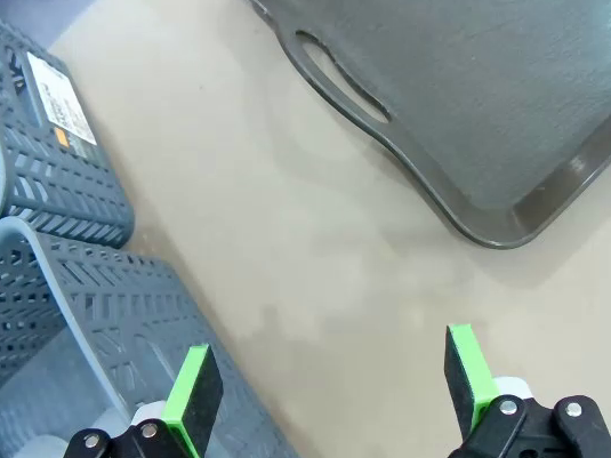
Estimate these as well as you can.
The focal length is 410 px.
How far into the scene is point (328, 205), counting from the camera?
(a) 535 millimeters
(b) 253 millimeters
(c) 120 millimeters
b
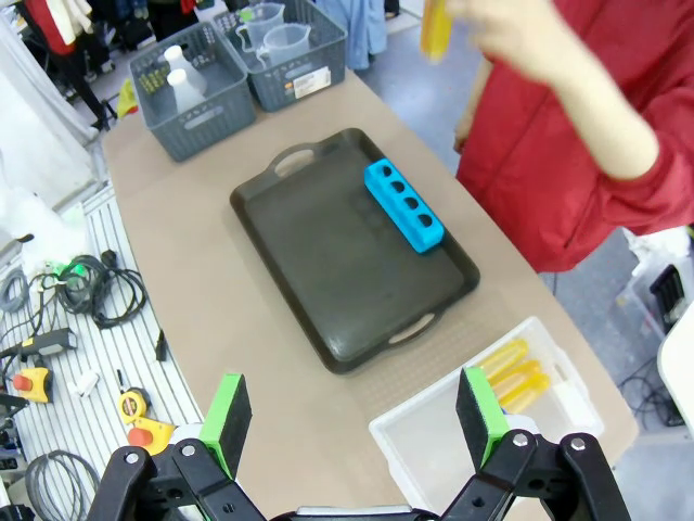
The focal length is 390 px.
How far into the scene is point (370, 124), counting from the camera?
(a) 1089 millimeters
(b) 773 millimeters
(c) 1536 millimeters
b
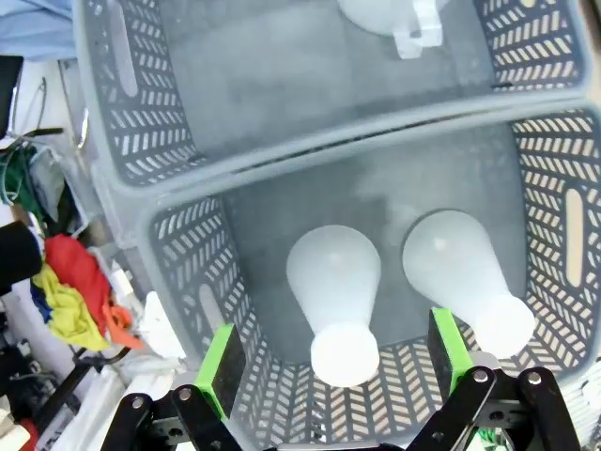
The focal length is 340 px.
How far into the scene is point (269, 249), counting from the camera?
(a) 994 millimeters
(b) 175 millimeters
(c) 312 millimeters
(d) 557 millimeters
c
